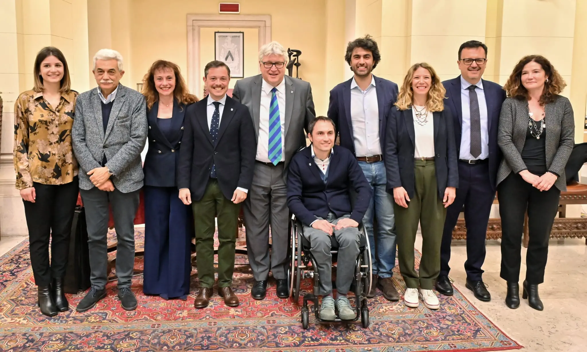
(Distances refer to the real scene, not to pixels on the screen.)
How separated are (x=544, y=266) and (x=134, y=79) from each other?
6900mm

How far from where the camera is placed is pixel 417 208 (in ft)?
10.4

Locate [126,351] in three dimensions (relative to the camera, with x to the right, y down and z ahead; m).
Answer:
(-0.94, 0.99, 2.56)

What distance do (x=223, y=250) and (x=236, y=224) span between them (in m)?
0.21

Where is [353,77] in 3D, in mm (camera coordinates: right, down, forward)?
(438, -725, 3318)

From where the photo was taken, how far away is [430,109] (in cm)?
307

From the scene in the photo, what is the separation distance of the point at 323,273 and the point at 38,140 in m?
2.00

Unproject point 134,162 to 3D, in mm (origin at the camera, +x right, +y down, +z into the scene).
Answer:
(-1075, -89, 3061)

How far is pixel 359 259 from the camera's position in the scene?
9.31ft

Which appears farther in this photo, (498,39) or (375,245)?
(498,39)

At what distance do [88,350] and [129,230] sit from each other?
841mm

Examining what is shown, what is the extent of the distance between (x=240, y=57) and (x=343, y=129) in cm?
510

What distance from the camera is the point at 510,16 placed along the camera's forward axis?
493cm

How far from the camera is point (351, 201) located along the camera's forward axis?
3184 mm

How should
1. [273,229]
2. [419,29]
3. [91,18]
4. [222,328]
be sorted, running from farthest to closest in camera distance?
1. [91,18]
2. [419,29]
3. [273,229]
4. [222,328]

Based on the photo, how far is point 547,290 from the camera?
3543 mm

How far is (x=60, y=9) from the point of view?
16.9ft

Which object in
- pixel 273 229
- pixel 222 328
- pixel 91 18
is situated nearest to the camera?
pixel 222 328

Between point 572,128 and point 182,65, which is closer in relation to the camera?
point 572,128

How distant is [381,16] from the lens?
5.11m

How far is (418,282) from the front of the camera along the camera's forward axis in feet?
10.7

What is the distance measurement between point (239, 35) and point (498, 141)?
5.78m
